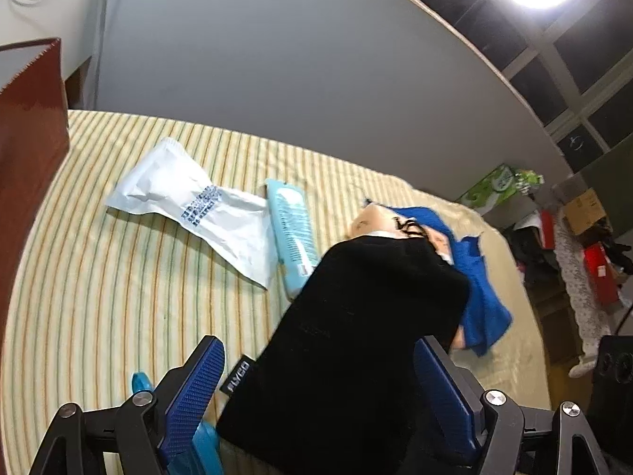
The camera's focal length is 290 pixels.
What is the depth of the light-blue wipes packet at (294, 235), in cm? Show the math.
Physical size: about 2.8 cm
Edges: (275, 240), (312, 232)
Apparent size = sqrt((312 - 275)^2 + (240 - 232)^2) = 38 px
Distance = focal length * physical size / apparent size = 290 * 2.8 / 38 = 21.4 cm
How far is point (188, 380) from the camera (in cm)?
8.1
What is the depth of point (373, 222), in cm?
20.7
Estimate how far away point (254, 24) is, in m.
0.378
